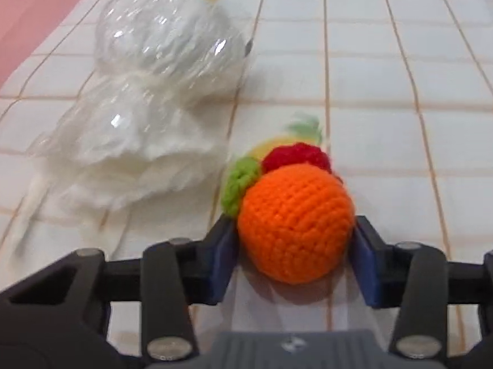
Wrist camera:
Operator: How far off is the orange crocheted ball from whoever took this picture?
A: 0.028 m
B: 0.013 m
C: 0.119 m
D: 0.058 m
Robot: C
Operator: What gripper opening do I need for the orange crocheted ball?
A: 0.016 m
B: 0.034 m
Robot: B
